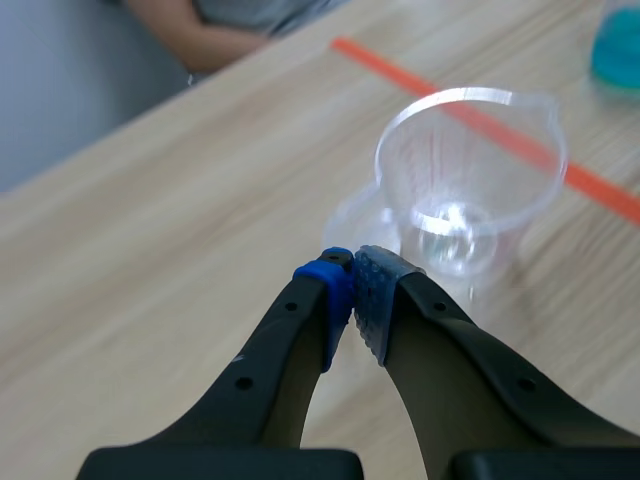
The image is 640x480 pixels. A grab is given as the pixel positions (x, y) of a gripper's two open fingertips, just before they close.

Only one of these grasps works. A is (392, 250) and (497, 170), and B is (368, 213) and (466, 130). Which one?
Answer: B

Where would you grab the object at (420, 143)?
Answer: [[355, 195], [469, 128]]

